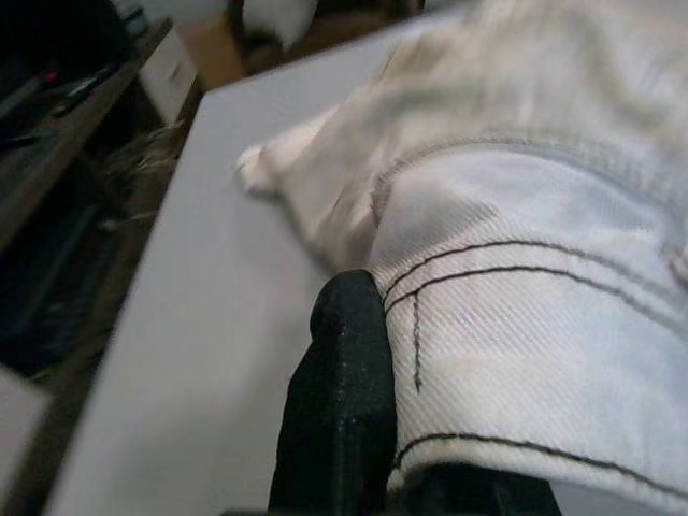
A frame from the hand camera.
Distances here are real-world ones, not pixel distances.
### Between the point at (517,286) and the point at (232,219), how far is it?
29.4 centimeters.

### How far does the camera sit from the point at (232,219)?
33.3 centimeters.

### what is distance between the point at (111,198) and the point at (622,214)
107.5 centimeters.

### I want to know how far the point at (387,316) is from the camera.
7.0 centimeters.

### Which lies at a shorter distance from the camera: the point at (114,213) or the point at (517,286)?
The point at (517,286).

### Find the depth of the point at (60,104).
102.1 centimeters.

